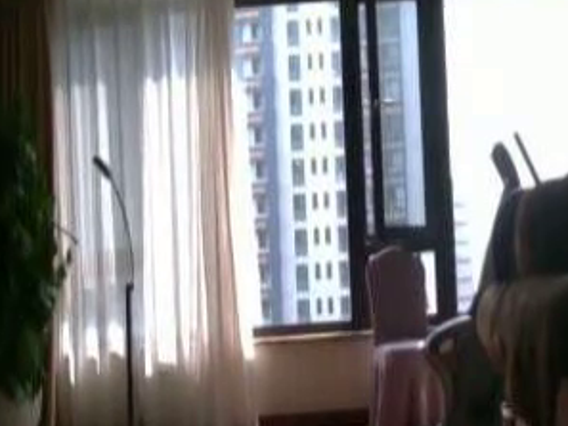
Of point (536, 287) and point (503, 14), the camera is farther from point (503, 14).
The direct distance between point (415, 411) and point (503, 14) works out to 2.22 meters.
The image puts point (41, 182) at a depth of 3.81 meters.
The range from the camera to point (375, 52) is 4.35 meters.
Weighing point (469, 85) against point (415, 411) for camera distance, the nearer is point (415, 411).
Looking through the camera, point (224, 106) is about 4.27 meters away.
